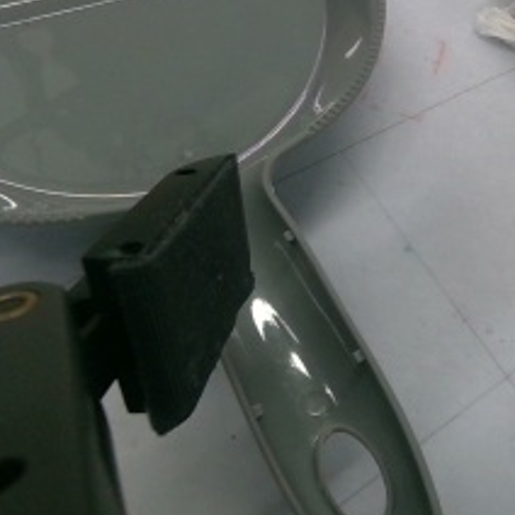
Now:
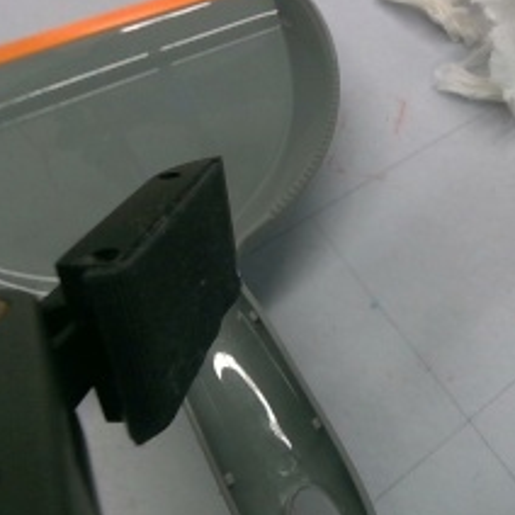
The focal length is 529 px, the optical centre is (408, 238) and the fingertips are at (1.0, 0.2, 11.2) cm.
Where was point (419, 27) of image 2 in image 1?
out of view
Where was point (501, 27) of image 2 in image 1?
out of view
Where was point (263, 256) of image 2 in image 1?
[290, 186]
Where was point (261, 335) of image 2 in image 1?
[296, 260]
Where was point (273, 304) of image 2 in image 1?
[305, 232]
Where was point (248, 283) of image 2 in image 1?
[283, 200]
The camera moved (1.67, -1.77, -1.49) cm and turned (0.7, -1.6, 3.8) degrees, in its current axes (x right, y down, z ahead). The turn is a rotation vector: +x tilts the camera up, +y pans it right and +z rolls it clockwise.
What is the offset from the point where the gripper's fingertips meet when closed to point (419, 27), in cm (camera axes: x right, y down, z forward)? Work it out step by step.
Match in image 1: out of view, so can't triangulate
Depth by eye ≈ 24.5 cm
Right of the camera = (x - centre x) * depth / focal length = (419 - 408) * 24.5 / 529 = 0.5 cm
Down from the camera = (y - centre y) * depth / focal length = (27 - 238) * 24.5 / 529 = -9.8 cm
Offset = (right, down, depth) - fingertips = (0.5, -9.8, 24.5) - (1.0, 0.2, 11.2) = (-0.5, -10.0, 13.3) cm
Between the fingers? no
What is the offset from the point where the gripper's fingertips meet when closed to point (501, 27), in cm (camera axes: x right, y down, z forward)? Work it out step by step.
Match in image 1: out of view, so can't triangulate
Depth by eye ≈ 20.7 cm
Right of the camera = (x - centre x) * depth / focal length = (501 - 408) * 20.7 / 529 = 3.6 cm
Down from the camera = (y - centre y) * depth / focal length = (27 - 238) * 20.7 / 529 = -8.3 cm
Offset = (right, down, depth) - fingertips = (3.6, -8.3, 20.7) - (1.0, 0.2, 11.2) = (2.6, -8.5, 9.5) cm
Between the fingers? no
